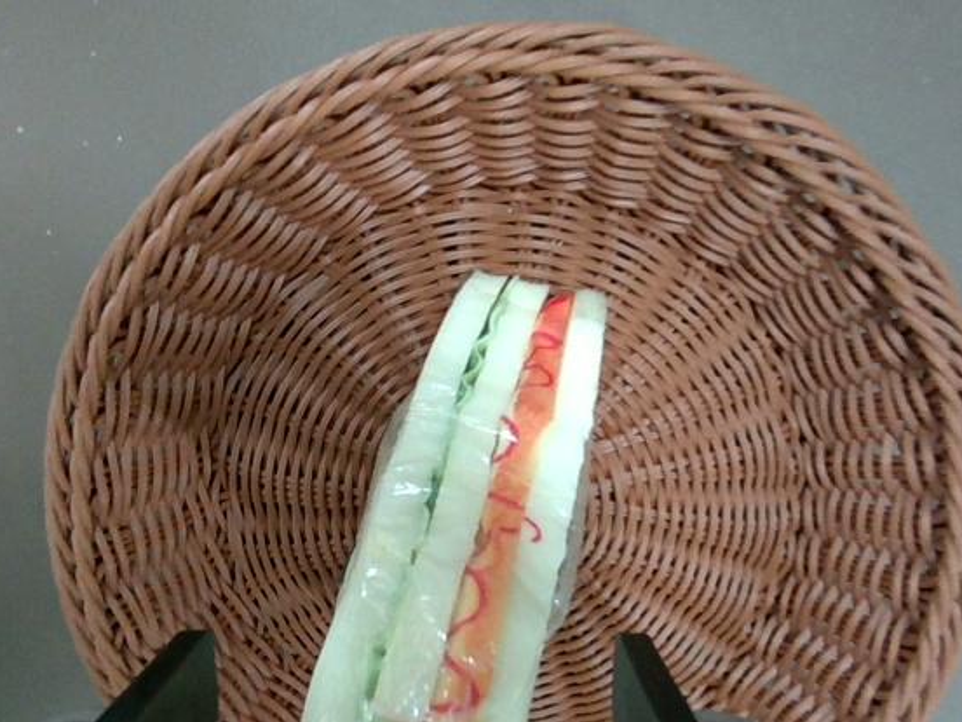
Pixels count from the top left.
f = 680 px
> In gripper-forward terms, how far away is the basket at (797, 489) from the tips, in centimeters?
Roughly 8.9 centimeters.
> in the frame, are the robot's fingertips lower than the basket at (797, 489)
Yes.
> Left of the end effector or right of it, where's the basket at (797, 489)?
Right, I think.
